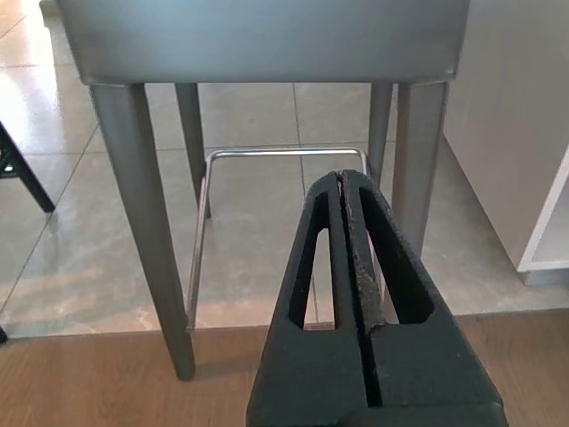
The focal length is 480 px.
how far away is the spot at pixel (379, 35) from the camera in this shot approximately 440 millimeters
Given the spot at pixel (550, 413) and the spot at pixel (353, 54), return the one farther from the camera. the spot at pixel (550, 413)
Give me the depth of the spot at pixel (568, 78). approximately 648 millimeters
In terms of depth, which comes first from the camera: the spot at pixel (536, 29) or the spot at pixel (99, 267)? the spot at pixel (536, 29)
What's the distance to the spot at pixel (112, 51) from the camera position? approximately 458 millimeters
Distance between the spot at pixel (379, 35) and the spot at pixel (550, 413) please approximately 670 millimeters
